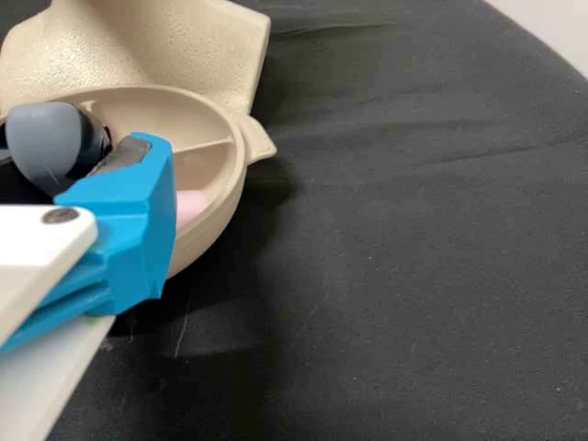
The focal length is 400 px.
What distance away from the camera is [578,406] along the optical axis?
0.18m

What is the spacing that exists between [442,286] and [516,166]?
130 millimetres

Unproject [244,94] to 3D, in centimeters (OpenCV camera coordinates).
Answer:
(-3.9, -10.2, 32.2)

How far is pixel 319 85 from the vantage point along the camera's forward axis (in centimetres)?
39.6

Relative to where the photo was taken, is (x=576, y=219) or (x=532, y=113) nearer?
(x=576, y=219)

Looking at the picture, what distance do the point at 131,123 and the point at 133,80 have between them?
32 mm

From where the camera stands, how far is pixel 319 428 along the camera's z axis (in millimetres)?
181

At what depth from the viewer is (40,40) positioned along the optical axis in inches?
11.93

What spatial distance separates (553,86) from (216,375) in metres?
0.38

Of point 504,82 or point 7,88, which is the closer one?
point 7,88

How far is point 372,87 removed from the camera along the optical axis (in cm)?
38.9

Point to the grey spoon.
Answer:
[50,141]

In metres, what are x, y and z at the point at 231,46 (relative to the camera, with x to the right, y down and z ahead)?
(-0.049, -0.141, 0.324)

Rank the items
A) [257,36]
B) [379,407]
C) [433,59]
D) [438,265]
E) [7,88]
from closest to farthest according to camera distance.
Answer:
[379,407] → [438,265] → [7,88] → [257,36] → [433,59]

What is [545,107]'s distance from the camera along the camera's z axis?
1.143 ft

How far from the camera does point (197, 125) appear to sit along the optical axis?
0.955 ft

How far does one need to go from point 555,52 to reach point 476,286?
0.32 metres

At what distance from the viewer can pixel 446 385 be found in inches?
7.53
